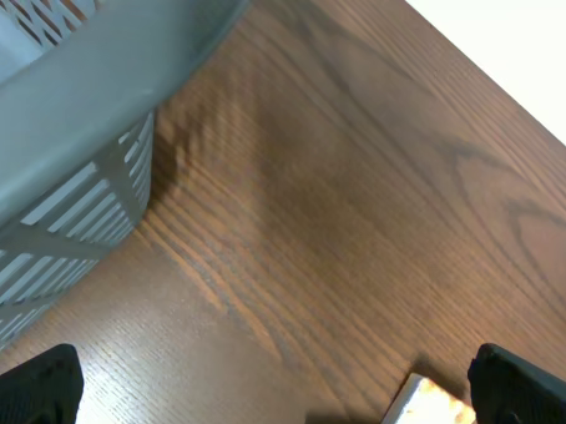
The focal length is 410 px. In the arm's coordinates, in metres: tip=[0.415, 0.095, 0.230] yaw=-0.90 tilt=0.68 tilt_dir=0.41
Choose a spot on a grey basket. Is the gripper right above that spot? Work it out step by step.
Grey basket: pixel (10, 173)
Going straight down, the gripper lands at: (209, 324)
Offset right in the image ~ -0.054 m
Offset up in the image ~ 0.039 m
Image right, in the arm's axes = (cos(yaw), sin(yaw)) = (cos(-0.90), sin(-0.90)) = (0.622, -0.783)
Image up, in the arm's axes = (-sin(yaw), cos(yaw)) = (0.783, 0.622)
Move = offset right * image right + offset up * image up = -0.054 * (0.622, -0.783) + 0.039 * (0.783, 0.622) = (-0.003, 0.067) m
Goal = tip + move = (0.415, 0.095) + (-0.003, 0.067) = (0.412, 0.162) m
Distance to move = sqrt((-0.003)**2 + 0.067**2) = 0.067 m
Lined up (within 0.02 m)? 0.067 >= 0.02, so no
